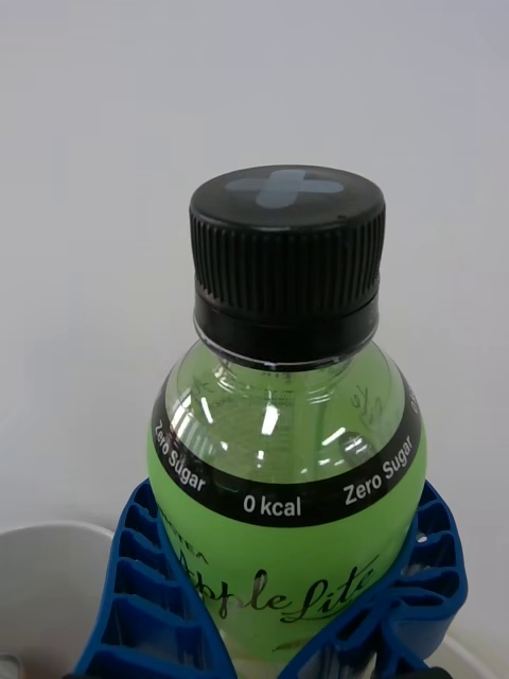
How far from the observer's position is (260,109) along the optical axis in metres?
0.259

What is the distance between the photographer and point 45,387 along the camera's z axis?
0.352 meters

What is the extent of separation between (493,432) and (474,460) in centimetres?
2.2

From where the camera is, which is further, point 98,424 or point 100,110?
point 98,424

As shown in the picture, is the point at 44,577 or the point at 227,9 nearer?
the point at 227,9

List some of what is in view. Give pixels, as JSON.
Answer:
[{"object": "bottle", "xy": [286, 508]}]

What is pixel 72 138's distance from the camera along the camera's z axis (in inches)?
11.26

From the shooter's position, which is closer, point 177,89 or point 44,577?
point 177,89

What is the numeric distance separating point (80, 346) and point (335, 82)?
0.840 feet

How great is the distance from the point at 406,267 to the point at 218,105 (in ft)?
0.517

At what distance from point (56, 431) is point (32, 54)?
285 mm

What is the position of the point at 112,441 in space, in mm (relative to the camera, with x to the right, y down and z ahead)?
(-115, 83, 341)

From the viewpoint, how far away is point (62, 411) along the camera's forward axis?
1.157 feet

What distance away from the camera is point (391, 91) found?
242mm

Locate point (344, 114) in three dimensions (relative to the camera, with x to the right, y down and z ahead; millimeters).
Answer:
(55, -137, 250)

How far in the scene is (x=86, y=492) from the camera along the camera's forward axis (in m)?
0.372

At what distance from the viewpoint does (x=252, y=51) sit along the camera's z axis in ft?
0.831

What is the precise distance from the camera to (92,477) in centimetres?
36.3
